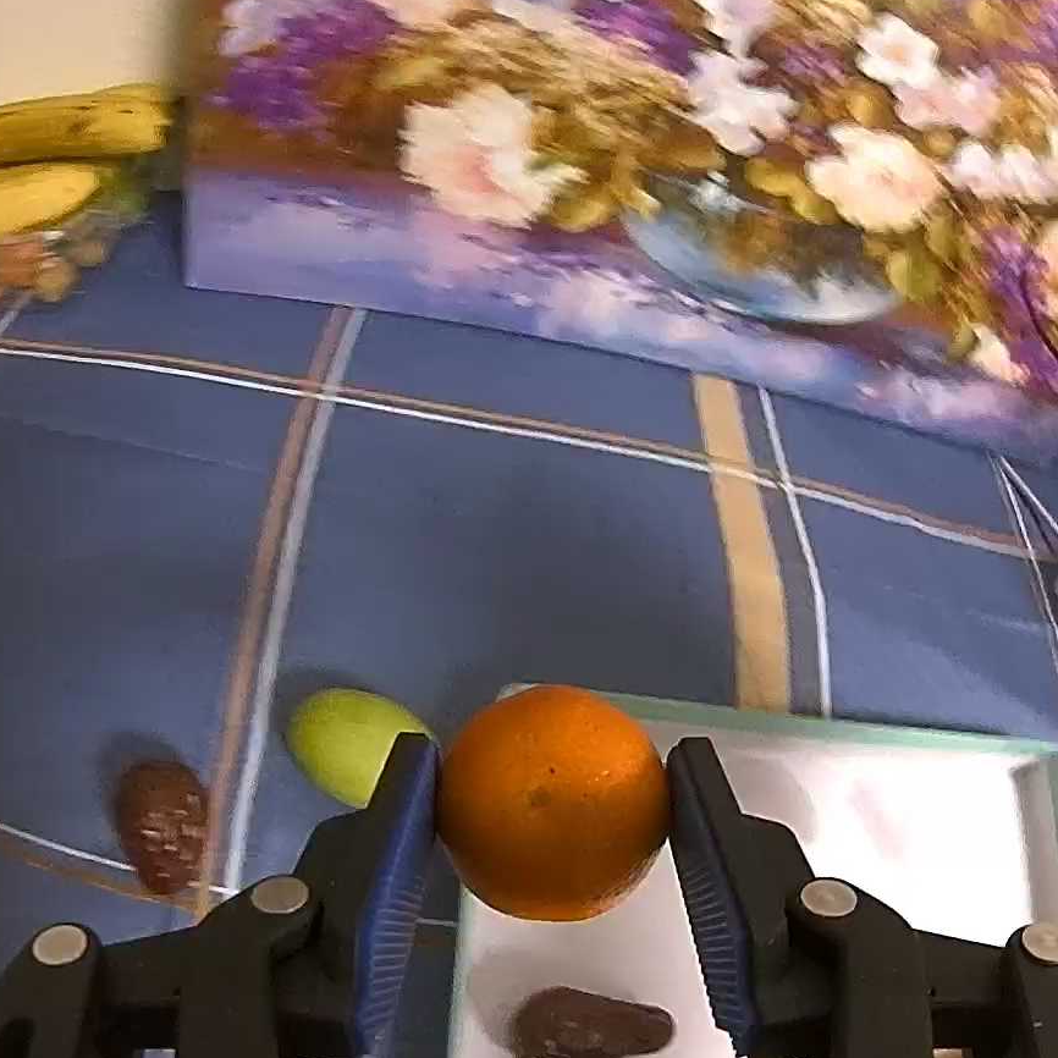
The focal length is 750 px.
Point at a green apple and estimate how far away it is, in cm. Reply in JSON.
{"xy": [337, 729], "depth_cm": 23.1}
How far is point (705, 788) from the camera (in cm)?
10.0
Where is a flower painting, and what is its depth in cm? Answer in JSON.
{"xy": [717, 34], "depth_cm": 27.8}
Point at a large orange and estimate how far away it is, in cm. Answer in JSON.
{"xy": [555, 784], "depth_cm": 10.4}
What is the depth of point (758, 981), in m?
0.067
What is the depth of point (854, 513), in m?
0.382
